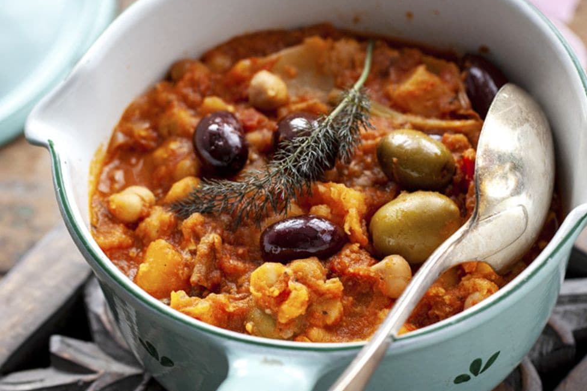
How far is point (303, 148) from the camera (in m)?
0.43
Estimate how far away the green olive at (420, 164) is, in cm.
42.5
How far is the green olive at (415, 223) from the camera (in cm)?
41.2
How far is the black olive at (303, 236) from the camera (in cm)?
40.7
